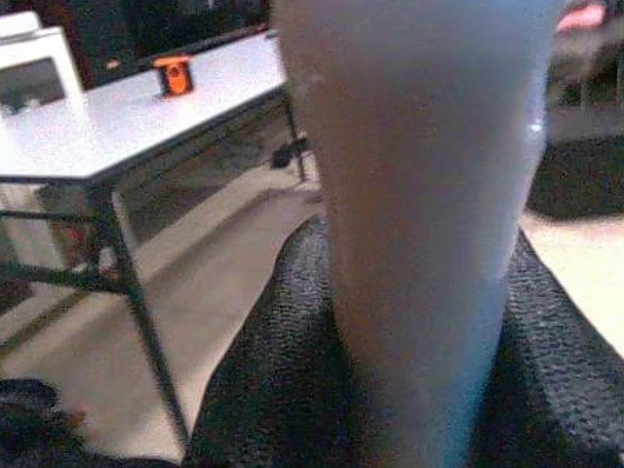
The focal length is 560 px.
Judge whether pixel column 289, row 291 lies more than 3 cm away from the camera.
[a] Yes
[b] No
a
Judge whether pixel column 105, row 184 lies more than 43 cm away from the camera.
[a] No
[b] Yes
b
Judge whether pixel column 482, row 428 lies more than 10 cm away from the camera.
[a] Yes
[b] No
b
Judge whether pixel column 200, row 109 lies more than 200 cm away from the camera.
[a] Yes
[b] No
b
Judge whether pixel column 283, row 352 lies more than 9 cm away from the camera.
[a] Yes
[b] No
b
